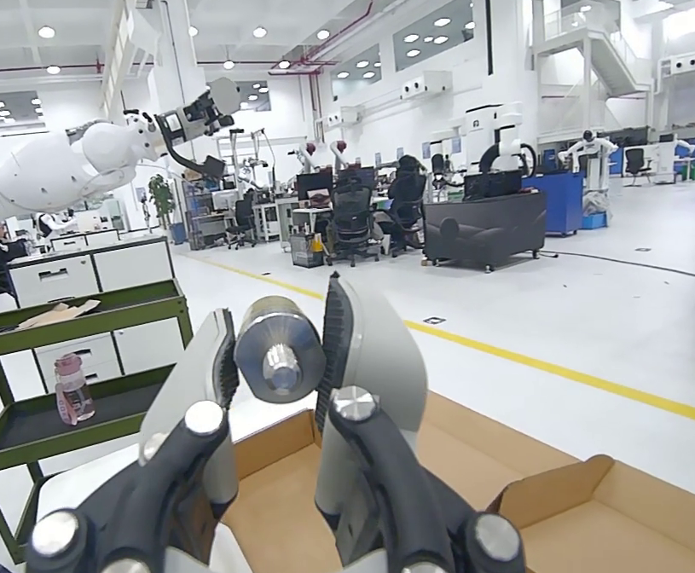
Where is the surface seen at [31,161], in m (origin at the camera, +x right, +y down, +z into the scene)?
(-0.485, -0.194, 0.569)

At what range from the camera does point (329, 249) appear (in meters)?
4.63

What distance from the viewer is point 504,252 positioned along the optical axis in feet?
12.05

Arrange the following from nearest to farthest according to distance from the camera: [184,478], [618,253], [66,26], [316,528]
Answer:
[184,478] < [316,528] < [618,253] < [66,26]

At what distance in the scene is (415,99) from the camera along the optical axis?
6584mm

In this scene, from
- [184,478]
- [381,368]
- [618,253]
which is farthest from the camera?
[618,253]

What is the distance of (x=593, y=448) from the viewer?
4.737 feet

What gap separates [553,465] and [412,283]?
3022mm

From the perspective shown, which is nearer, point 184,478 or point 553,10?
point 184,478

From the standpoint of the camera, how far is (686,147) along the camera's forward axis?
19.000 ft

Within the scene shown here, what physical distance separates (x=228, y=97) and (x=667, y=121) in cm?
695.2

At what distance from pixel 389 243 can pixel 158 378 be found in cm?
360.9

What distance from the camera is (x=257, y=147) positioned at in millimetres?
6331

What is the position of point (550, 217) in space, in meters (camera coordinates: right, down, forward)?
(2.051, -0.708, 4.469)

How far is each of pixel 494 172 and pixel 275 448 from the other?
367.5 cm

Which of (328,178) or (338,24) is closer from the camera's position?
(328,178)

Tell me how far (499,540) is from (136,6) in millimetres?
6028

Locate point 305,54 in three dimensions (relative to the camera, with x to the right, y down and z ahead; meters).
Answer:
(-0.746, -3.898, 6.955)

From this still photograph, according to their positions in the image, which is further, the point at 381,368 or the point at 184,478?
the point at 381,368

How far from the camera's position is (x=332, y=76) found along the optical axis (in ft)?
23.32

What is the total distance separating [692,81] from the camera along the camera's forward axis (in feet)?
18.01

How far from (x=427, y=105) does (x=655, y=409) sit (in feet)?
19.09

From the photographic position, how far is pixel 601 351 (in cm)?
211.0
